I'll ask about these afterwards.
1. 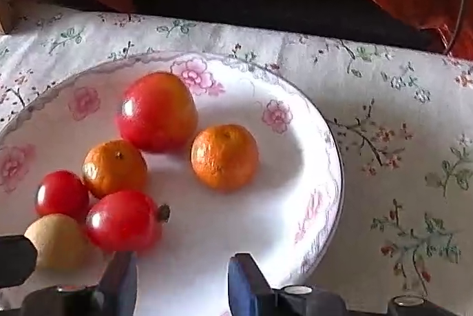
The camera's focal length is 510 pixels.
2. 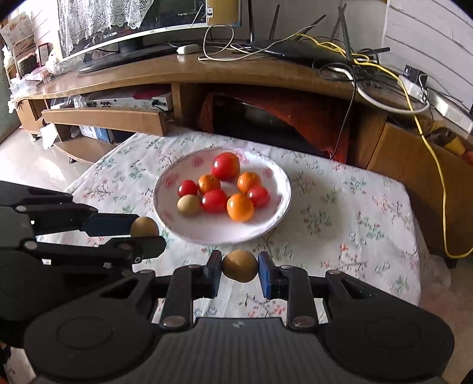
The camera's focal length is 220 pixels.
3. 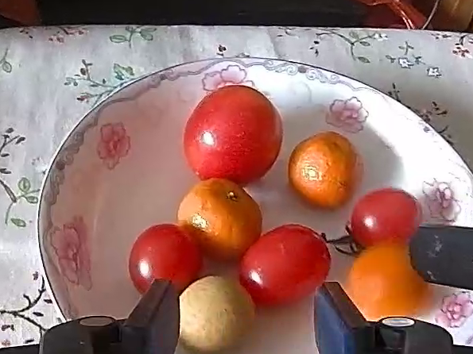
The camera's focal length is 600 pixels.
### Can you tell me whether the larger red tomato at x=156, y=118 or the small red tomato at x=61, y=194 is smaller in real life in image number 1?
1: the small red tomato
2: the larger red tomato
1

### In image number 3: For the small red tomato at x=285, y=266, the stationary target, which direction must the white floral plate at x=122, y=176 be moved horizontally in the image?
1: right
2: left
1

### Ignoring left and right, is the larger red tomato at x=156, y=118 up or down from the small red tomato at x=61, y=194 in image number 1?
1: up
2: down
1

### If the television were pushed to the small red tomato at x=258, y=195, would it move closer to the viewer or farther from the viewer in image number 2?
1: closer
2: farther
1

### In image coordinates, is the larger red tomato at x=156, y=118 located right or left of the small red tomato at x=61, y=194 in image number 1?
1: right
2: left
1

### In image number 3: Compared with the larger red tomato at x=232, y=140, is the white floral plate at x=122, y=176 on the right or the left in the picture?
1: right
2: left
2

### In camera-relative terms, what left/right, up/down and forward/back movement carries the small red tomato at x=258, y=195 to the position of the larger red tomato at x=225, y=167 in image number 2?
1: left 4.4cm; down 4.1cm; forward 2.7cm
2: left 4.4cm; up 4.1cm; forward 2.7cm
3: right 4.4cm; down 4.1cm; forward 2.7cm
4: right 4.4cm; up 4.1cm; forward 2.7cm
2

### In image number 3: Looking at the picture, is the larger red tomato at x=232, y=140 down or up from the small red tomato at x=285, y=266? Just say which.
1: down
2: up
2

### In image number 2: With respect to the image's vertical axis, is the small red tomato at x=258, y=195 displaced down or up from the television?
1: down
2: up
1

